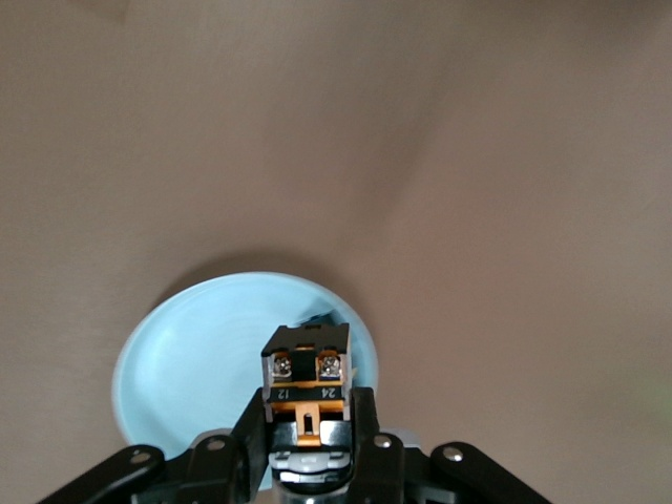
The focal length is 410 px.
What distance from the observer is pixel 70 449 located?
11.80 inches

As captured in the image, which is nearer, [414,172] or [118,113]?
[118,113]

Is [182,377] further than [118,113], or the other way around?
[182,377]

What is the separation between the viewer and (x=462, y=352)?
1.148 ft

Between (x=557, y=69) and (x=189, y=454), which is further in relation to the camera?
(x=557, y=69)

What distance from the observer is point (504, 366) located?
36.4 centimetres

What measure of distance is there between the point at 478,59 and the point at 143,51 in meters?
0.219

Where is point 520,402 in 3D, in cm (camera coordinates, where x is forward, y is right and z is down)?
(38.1, 17.0, 13.8)

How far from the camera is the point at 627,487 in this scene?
0.449 m

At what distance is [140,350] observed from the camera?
0.282 metres

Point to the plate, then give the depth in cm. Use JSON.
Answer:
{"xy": [190, 357], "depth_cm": 29.6}

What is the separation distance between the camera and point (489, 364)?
360mm

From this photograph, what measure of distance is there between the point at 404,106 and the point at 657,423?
0.433m

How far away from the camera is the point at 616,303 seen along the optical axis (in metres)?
0.372

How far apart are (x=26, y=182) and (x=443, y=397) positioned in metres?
0.349

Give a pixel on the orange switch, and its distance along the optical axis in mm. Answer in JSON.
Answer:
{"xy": [306, 383], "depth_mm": 138}

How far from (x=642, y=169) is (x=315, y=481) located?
36.1cm

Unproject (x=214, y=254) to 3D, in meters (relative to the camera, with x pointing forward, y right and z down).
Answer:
(0.282, -0.086, -0.001)

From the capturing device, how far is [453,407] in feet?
1.197
